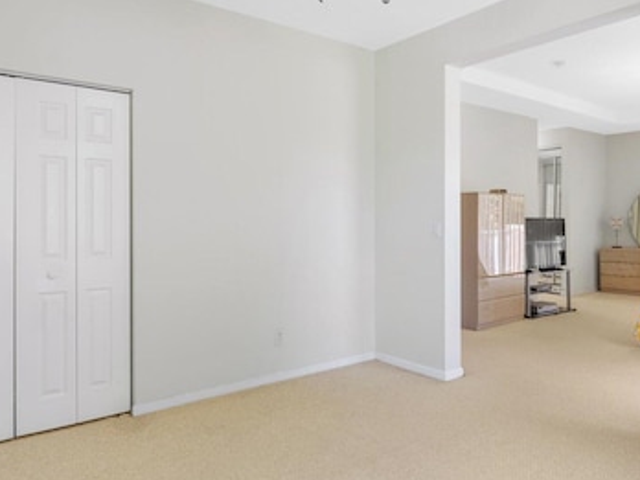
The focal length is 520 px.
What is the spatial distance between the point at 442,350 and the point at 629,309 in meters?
4.40

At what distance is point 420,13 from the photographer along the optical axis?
3.75 metres

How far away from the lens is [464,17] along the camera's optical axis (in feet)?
12.4

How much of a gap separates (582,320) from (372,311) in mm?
3216

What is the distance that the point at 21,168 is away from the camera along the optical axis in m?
3.17

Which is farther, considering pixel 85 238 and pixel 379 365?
pixel 379 365

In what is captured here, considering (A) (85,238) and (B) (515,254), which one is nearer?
(A) (85,238)

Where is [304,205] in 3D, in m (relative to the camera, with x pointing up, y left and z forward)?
(0.30, 0.11, 4.29)

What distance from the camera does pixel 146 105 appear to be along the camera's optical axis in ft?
11.5

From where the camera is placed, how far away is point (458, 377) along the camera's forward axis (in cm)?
413

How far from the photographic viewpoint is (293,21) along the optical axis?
4008mm

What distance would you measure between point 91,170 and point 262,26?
1.68 metres

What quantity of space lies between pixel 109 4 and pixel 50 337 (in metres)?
2.12

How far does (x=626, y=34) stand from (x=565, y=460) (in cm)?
350

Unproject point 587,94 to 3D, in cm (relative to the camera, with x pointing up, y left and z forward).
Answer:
(189, -348, 634)

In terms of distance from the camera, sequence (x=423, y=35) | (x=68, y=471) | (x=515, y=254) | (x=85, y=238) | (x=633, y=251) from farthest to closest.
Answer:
1. (x=633, y=251)
2. (x=515, y=254)
3. (x=423, y=35)
4. (x=85, y=238)
5. (x=68, y=471)

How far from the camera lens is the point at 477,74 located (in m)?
5.45

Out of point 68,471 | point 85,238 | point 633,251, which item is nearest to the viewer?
point 68,471

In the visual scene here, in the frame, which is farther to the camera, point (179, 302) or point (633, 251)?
point (633, 251)

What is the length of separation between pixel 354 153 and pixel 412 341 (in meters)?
1.71

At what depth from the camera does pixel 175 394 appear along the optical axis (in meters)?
3.71

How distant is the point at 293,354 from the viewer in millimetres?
4267

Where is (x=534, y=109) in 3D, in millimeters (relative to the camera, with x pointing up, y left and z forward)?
(1778, -2921, 6700)
